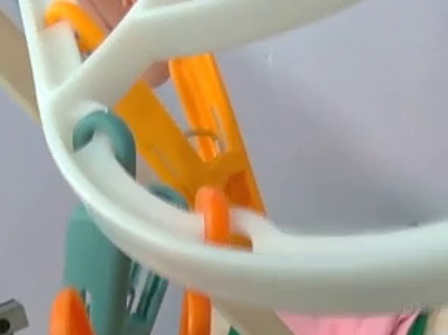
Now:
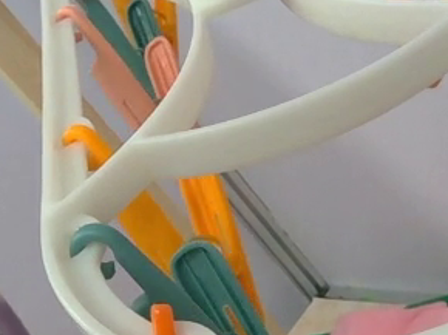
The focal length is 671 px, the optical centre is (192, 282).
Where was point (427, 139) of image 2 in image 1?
[356, 76]
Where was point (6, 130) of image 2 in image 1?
out of view
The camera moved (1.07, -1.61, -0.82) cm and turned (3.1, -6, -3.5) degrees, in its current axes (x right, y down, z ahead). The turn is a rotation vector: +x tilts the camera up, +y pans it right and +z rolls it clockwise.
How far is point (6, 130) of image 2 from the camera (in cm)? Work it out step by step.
In image 1: out of view, so can't triangulate
Depth ≈ 81.4 cm
